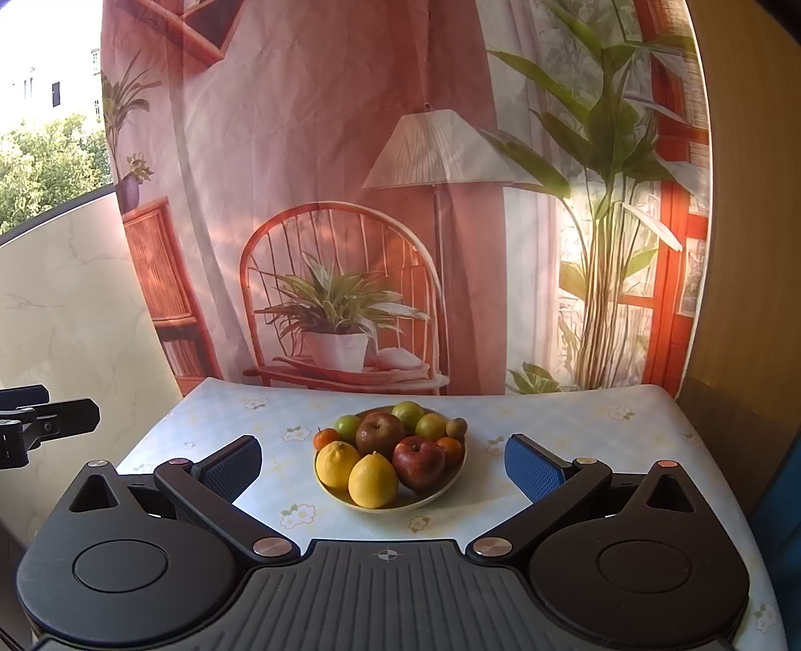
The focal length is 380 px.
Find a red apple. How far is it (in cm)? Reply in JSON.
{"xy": [418, 459], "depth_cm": 39.7}
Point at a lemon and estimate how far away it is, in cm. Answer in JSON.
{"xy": [335, 462], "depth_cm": 41.3}
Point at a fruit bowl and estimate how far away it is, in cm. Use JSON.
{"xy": [407, 500], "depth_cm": 40.6}
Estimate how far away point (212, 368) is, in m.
0.853
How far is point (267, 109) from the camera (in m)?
0.530
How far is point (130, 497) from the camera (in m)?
0.063
